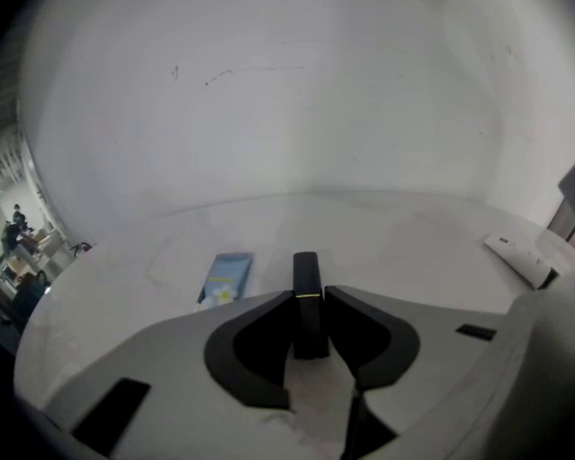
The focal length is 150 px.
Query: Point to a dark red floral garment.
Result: I can't answer that: there isn't a dark red floral garment in the photo.
Query: The stick at (307, 272) and the spot at (184, 257): which of them is farther from the lens? Tell me briefly.
Result: the spot at (184, 257)
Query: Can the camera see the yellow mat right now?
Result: no
